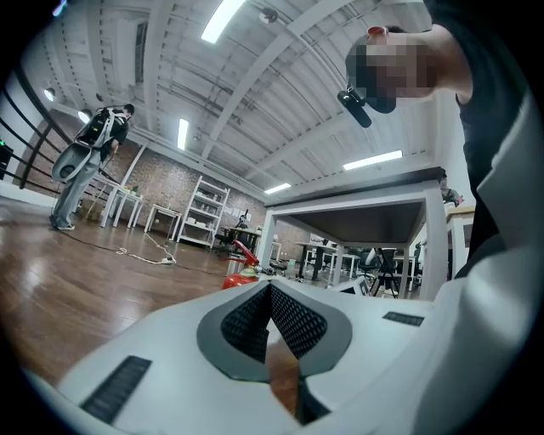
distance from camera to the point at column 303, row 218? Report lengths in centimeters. It's roughly 87.1cm from the lens.
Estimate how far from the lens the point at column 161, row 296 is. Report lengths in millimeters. Roughly 618mm.
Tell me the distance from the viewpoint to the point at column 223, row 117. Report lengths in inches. Approximately 86.4in.
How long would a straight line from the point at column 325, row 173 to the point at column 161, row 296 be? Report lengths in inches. Around 178.0in, point to point.
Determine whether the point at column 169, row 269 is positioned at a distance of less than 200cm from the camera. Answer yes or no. yes
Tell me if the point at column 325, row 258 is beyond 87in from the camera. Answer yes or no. yes
